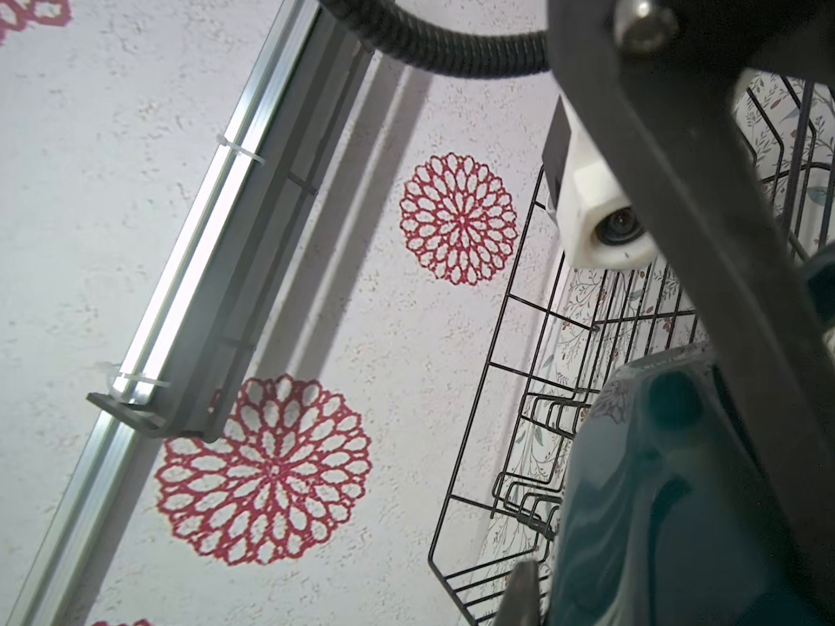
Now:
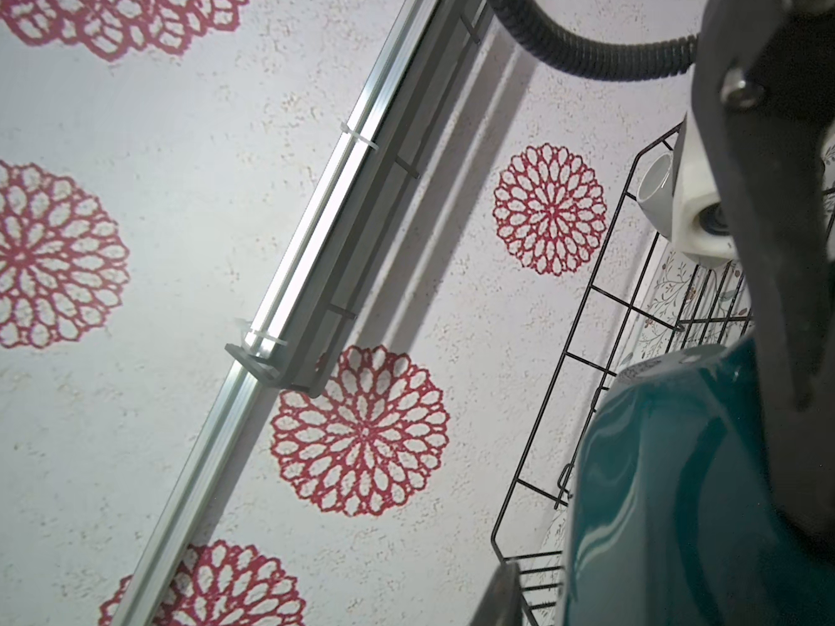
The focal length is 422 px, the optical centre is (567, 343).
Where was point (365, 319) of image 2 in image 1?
[264, 348]
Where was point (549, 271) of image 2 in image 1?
[464, 280]
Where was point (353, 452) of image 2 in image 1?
[262, 494]
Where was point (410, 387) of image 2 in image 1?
[323, 415]
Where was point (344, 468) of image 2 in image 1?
[253, 513]
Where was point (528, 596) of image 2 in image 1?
[472, 609]
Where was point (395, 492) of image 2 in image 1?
[316, 530]
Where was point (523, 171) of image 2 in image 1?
[428, 181]
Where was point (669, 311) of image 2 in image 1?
[584, 312]
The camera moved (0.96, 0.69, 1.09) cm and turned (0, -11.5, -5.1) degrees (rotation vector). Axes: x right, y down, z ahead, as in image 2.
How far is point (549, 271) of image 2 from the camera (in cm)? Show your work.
In image 1: (464, 280)
Lens distortion: small
With the camera's turn undone = (464, 280) rotated by (0, 11.5, 5.1) degrees = (556, 277)
Parallax in x = 556 - 549 = 7 px, too small to triangulate
Depth ≈ 58.1 cm
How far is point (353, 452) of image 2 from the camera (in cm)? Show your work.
In image 1: (262, 494)
Lens distortion: small, but non-square pixels can throw off triangulation
Depth ≈ 50.9 cm
